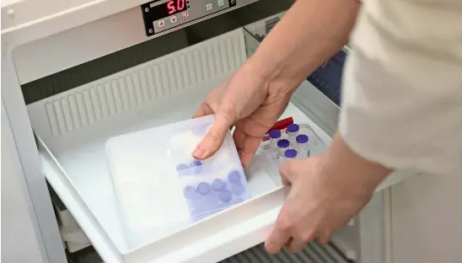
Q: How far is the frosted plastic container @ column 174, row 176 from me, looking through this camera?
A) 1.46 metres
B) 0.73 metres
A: A)
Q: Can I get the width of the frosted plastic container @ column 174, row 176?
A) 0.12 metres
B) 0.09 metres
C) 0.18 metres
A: C)
